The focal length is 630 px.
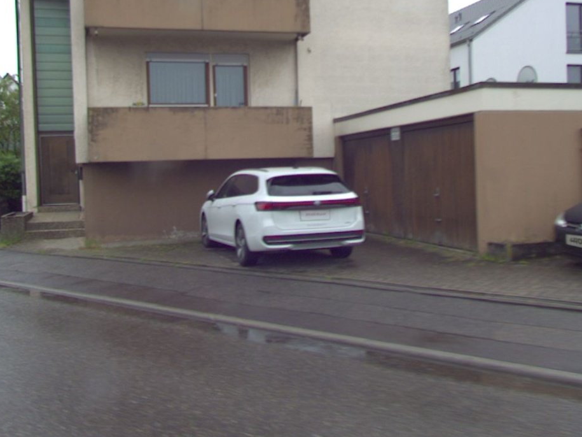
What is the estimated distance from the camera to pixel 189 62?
14162 mm

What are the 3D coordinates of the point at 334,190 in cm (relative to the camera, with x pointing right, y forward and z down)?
(63, 930, -40)

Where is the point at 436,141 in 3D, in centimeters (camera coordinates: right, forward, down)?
(253, 1118, -132)

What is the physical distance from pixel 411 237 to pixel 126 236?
612 cm

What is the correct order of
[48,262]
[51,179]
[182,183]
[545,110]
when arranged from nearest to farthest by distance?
1. [545,110]
2. [48,262]
3. [182,183]
4. [51,179]

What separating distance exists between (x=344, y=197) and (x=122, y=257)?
481cm

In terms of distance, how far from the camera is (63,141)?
18.9 metres

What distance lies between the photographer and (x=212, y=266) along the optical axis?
10.00m

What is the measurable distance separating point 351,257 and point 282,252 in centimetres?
104

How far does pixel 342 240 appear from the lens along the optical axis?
9040mm

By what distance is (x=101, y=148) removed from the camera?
12.6 meters

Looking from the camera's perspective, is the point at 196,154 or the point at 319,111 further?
the point at 319,111

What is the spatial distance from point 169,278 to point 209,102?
5.92 meters

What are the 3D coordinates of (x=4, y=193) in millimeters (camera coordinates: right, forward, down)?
(-10343, 22249, -867)

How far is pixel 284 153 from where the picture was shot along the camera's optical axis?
13813 mm

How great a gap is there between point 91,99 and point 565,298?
10020 mm

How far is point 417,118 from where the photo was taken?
450 inches

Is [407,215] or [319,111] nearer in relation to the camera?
[407,215]

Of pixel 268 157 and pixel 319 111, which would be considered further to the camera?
pixel 319 111

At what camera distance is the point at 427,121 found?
1120 cm

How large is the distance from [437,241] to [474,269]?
2.26 m

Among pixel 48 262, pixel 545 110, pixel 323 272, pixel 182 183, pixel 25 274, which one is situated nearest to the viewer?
pixel 323 272

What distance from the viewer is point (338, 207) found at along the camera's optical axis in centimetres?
925
